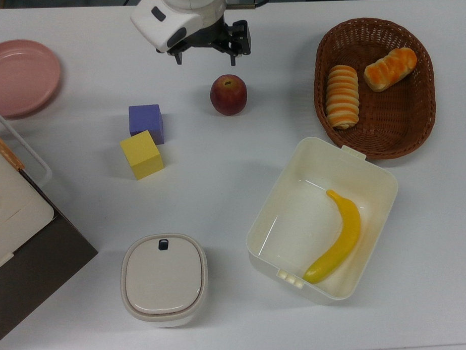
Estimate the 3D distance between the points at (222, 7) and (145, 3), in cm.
9.9
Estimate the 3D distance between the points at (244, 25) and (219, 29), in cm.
5.3
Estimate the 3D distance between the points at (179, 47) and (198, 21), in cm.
13.2
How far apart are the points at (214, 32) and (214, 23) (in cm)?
2.0
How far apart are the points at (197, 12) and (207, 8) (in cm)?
1.4
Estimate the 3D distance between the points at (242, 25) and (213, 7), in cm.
11.3
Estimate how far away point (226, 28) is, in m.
0.679
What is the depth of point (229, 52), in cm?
72.5
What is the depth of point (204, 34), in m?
0.630
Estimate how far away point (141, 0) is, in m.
0.577
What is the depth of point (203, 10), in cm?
56.7
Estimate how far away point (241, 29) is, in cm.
67.5
